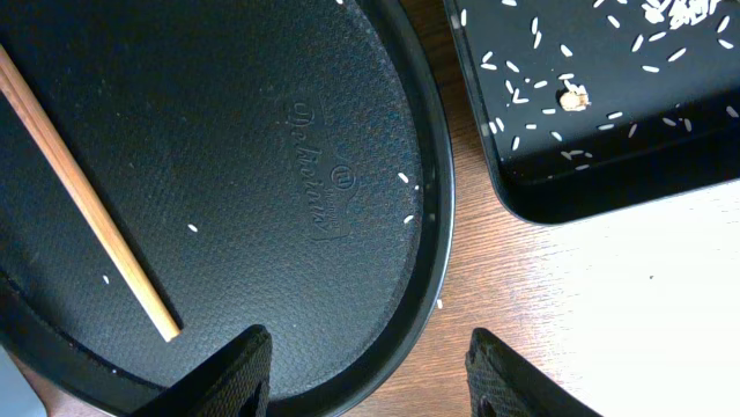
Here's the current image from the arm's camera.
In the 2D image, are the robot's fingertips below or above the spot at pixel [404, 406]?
above

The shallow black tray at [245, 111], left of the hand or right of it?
left

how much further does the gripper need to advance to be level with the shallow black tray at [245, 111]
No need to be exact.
around 143 mm

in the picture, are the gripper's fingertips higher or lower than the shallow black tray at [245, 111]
lower

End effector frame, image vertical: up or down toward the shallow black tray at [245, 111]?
up

